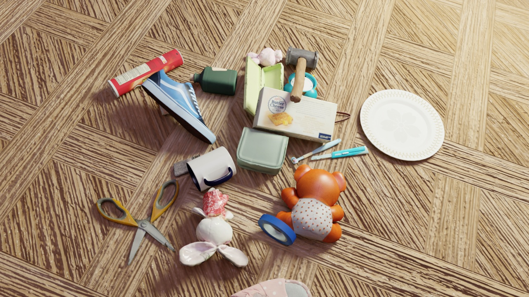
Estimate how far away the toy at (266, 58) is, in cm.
114.5
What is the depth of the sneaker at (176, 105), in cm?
98.9
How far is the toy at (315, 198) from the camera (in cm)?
90.9
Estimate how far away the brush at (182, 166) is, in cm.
97.5
